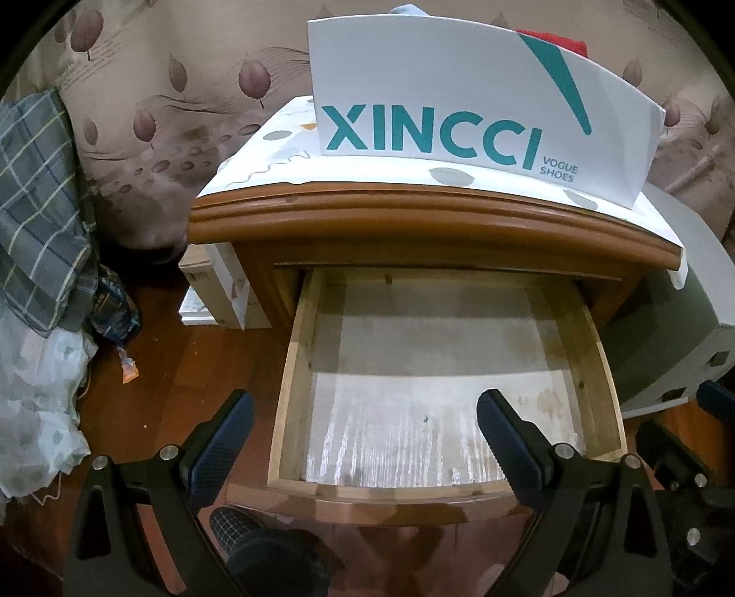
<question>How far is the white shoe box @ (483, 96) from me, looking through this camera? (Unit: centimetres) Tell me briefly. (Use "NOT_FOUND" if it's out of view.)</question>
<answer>Depth: 13.6 centimeters.</answer>
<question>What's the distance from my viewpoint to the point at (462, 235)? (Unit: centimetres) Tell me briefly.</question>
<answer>Looks like 16.8 centimeters.</answer>
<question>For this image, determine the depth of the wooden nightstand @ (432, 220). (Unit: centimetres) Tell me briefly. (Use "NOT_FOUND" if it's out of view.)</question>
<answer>Around 16.3 centimeters.</answer>
